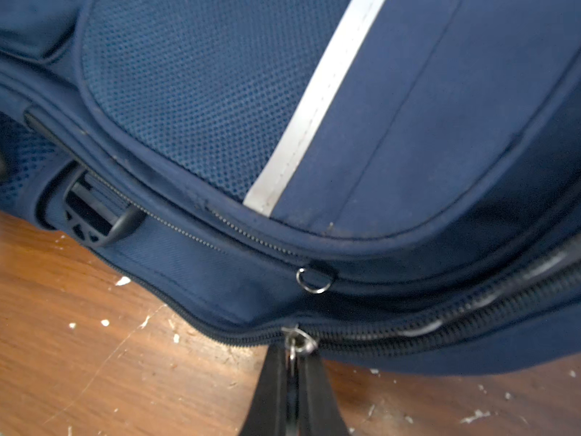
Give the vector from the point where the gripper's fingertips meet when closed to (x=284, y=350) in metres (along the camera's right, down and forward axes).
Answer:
(0.003, -0.009, -0.013)

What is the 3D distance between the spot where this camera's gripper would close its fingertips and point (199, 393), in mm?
78

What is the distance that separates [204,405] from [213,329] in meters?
0.05

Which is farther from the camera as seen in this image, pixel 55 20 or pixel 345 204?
pixel 55 20

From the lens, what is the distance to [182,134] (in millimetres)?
79

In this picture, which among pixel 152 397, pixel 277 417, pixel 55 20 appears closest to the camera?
pixel 277 417

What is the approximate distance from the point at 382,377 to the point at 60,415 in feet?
0.64

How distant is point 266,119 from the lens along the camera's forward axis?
0.248 ft

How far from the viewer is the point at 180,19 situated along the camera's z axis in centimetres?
8.5

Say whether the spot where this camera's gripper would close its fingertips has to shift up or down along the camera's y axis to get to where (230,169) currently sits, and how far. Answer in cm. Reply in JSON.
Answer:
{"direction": "up", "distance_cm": 6.4}

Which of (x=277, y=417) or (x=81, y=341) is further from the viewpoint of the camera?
(x=81, y=341)

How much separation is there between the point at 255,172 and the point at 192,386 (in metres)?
0.13

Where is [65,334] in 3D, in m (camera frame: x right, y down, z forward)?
(-0.147, 0.071, 0.150)

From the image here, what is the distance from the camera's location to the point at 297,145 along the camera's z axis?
0.243 ft

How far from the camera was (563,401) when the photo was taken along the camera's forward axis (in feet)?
0.40

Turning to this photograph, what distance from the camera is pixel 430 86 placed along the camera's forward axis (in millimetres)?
73

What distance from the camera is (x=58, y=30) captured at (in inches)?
4.21

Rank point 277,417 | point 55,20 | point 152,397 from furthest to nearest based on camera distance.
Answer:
1. point 152,397
2. point 55,20
3. point 277,417

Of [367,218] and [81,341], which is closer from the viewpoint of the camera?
[367,218]

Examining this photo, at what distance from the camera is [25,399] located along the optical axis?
14.6 centimetres

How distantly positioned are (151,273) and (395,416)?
0.15 meters

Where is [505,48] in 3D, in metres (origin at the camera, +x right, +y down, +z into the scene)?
(0.060, -0.044, 0.071)

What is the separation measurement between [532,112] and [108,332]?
21.9cm

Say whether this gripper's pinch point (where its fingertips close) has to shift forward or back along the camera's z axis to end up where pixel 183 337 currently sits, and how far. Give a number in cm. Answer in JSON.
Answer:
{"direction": "forward", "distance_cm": 4.8}

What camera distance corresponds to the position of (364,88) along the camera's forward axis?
0.240ft

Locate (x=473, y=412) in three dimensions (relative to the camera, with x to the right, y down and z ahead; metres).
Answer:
(0.088, 0.088, 0.125)

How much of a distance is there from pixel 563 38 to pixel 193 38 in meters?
0.11
